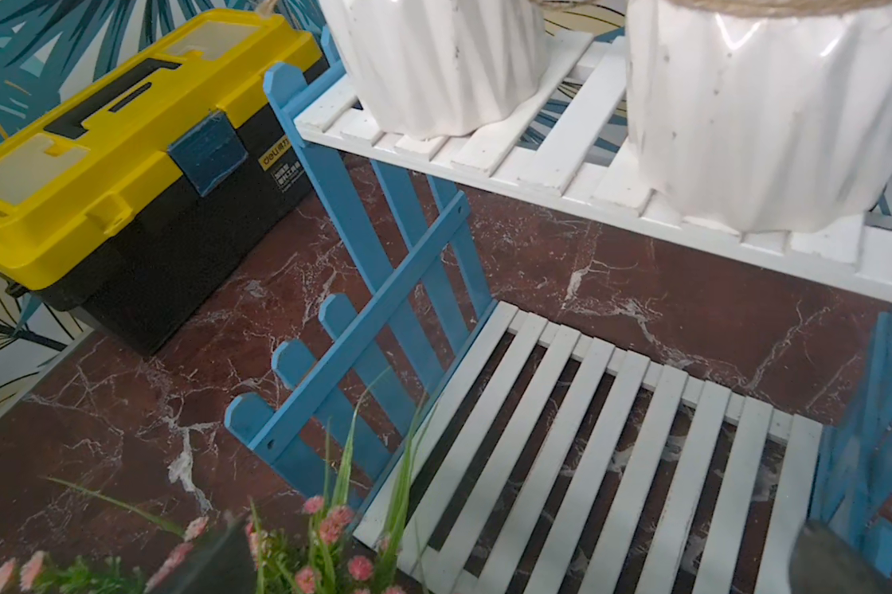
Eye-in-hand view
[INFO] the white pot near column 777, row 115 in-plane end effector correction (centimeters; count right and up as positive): [6.5, 5.4]
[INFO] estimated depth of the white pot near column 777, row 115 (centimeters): 13.7
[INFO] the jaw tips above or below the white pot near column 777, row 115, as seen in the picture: below
